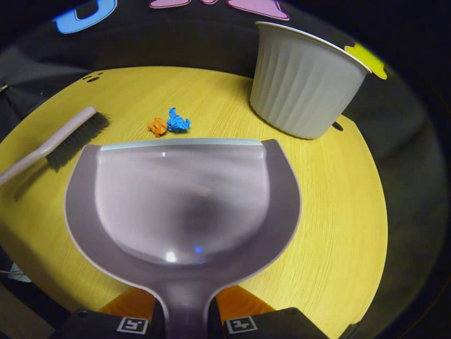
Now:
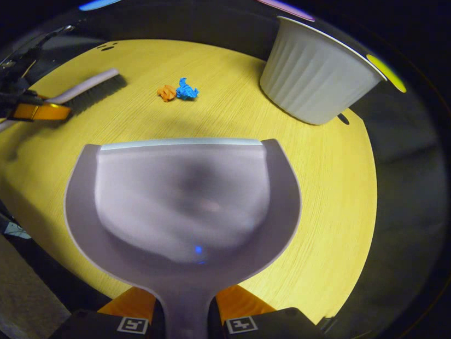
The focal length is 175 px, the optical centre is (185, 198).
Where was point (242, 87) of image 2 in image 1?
[234, 110]
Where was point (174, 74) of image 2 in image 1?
[162, 105]
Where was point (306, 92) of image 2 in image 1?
[299, 105]
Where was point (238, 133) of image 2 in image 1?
hidden
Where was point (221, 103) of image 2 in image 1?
[215, 130]
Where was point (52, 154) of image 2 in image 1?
[48, 196]
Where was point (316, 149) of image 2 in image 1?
[318, 164]
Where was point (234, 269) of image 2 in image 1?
on the gripper
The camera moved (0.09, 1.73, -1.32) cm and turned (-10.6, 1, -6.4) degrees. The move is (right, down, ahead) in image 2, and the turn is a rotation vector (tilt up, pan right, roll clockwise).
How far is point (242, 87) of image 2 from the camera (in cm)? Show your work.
Same point in image 1: (234, 110)
Lens distortion: too large to triangulate
Depth ≈ 28.7 cm
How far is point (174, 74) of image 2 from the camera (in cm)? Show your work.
Same point in image 1: (162, 105)
Lens distortion: too large to triangulate
Depth ≈ 29.6 cm
